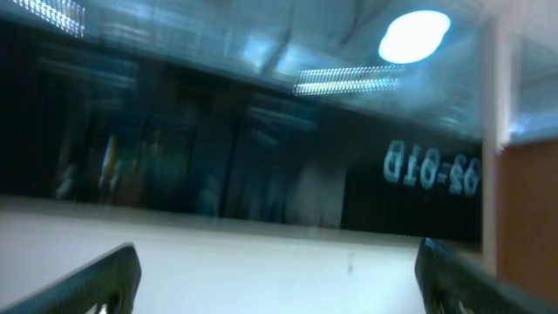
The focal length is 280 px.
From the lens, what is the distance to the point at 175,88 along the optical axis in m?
0.73

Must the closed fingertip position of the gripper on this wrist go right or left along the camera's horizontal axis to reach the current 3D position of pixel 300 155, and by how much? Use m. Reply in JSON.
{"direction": "right", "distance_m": 0.062}

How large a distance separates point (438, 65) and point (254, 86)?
22.56 inches

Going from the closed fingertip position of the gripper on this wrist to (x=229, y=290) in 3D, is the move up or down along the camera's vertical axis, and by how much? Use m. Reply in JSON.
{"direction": "down", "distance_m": 0.286}

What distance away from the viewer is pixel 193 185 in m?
0.73

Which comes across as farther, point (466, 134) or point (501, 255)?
point (466, 134)

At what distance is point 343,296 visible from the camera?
773 millimetres

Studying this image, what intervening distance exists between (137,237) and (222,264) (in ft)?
0.67

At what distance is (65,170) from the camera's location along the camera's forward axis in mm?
626

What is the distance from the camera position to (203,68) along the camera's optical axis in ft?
2.48

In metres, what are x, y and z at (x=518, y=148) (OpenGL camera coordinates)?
(0.710, 0.026, -0.833)

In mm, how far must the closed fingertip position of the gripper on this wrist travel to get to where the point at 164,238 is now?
630

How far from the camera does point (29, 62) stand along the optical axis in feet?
2.03

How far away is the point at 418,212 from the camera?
935mm

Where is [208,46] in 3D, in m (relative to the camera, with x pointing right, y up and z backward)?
(-0.182, 0.285, -0.726)

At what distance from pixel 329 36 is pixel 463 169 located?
672mm

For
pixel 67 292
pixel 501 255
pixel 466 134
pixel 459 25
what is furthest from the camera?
pixel 466 134

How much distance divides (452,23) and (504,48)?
0.20m

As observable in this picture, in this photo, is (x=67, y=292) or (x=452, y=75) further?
(x=452, y=75)

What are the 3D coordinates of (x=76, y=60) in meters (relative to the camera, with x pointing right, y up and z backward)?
(-0.473, 0.225, -0.652)

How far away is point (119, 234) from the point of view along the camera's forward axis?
0.62 m

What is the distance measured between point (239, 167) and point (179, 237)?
23.2 cm

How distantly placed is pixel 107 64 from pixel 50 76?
12.0cm

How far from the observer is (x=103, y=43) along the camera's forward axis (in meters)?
0.68

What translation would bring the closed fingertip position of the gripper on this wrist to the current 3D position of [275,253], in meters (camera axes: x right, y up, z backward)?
(-0.008, -0.212, -0.631)

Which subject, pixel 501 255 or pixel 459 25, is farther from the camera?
pixel 501 255

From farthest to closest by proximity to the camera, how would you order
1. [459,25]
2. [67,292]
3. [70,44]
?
[459,25], [70,44], [67,292]
